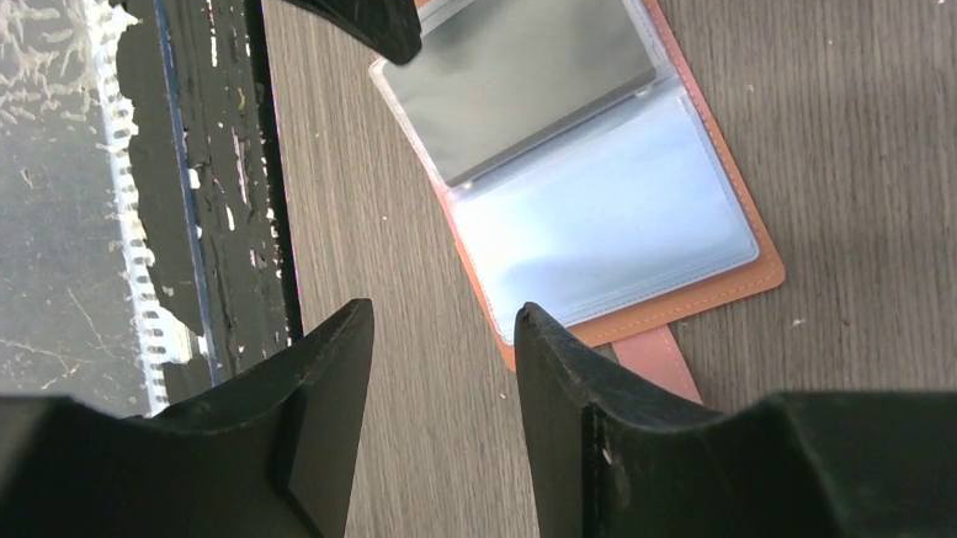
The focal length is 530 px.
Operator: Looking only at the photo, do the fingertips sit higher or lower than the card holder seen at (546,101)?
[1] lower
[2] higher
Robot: [1] lower
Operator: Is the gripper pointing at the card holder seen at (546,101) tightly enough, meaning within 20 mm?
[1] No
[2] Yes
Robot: [1] No
